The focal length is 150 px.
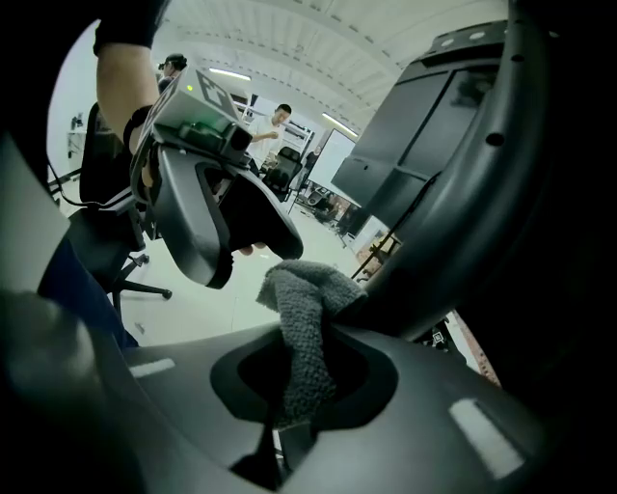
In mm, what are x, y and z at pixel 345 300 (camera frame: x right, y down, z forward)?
(25, 37, 95)

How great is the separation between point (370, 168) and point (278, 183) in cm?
233.1

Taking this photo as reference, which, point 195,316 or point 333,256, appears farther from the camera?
point 333,256

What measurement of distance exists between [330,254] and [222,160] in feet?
8.281

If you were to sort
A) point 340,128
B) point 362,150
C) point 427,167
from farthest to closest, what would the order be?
point 340,128 > point 362,150 > point 427,167

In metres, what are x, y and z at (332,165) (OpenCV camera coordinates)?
(0.379, -1.319, 2.183)

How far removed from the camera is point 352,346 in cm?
6.7

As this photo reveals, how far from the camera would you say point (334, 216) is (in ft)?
12.332

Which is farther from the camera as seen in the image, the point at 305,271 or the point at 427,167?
the point at 427,167

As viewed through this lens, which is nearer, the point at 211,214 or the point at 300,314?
the point at 211,214

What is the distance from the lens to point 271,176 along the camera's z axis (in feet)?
7.450

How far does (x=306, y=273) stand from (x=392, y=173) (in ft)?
0.867

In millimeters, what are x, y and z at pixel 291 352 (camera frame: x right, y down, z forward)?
(-10, 64, 76)

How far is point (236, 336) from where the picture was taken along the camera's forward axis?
0.069 metres

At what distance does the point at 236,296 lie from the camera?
3.521 feet

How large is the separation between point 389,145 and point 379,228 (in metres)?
2.715

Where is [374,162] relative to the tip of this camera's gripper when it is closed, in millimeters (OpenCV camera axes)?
(156, -243, 181)

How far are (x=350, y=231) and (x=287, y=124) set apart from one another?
12.151ft

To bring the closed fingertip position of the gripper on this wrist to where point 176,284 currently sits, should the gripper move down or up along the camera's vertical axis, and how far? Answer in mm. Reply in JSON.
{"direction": "down", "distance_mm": 224}

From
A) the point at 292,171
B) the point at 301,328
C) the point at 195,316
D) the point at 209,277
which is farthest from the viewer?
the point at 292,171

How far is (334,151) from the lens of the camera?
81.08 inches

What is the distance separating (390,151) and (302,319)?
39.0 cm

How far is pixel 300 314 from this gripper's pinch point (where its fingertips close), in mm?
23

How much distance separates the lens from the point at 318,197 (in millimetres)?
3734

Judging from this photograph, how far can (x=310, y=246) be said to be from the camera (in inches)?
97.09

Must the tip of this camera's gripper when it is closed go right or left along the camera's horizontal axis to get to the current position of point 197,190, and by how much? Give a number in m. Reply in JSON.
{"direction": "left", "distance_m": 0.053}

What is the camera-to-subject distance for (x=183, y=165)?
6.3cm
